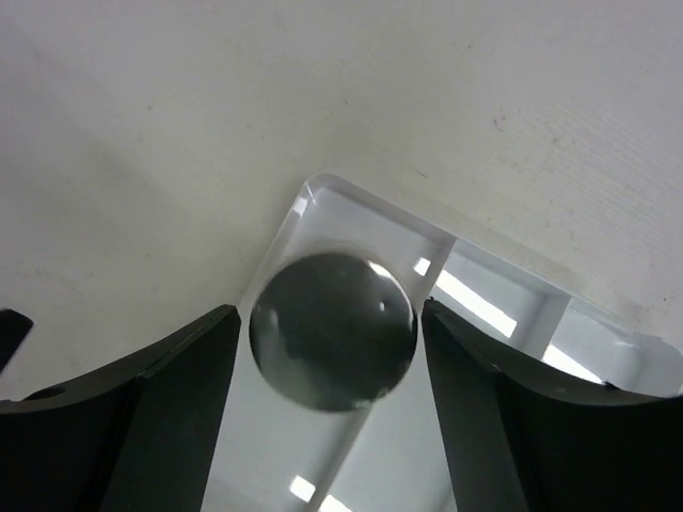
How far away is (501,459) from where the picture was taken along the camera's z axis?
0.08 m

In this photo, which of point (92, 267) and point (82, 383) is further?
point (92, 267)

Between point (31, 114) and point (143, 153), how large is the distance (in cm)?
9.2

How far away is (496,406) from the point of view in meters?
0.08

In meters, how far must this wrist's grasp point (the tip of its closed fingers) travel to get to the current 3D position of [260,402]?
0.17

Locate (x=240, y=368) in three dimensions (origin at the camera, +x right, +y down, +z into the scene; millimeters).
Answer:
(-72, 76, 295)

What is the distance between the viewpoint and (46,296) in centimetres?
30.4

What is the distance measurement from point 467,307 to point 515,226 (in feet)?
0.22

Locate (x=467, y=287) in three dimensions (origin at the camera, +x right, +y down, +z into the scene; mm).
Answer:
(87, 19, 292)

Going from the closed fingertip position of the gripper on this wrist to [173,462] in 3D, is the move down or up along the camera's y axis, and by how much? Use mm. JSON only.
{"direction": "down", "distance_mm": 27}

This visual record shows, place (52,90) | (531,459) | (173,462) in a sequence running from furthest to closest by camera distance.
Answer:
(52,90) > (173,462) > (531,459)

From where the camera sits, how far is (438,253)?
29.3 centimetres

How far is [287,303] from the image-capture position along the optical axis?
0.468ft

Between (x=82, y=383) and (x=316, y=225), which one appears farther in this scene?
(x=316, y=225)

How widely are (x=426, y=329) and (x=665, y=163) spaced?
10.50 inches

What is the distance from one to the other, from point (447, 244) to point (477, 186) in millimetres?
49

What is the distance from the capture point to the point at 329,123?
0.30m

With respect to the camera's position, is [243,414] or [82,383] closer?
[82,383]

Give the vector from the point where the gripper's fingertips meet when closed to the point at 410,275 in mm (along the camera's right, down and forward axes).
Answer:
(52, -8, 144)

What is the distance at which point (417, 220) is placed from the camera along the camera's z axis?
284mm

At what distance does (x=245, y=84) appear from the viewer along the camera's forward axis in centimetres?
30.7

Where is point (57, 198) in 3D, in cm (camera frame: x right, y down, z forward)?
(-21.2, -4.5, 30.7)

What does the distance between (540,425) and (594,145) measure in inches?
11.80

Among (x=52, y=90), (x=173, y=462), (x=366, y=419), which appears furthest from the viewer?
(x=52, y=90)

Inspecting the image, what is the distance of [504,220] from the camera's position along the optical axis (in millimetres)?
296

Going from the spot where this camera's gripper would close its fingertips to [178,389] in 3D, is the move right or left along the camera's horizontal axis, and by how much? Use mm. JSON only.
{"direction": "left", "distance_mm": 33}

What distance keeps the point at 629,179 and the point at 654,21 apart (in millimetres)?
116
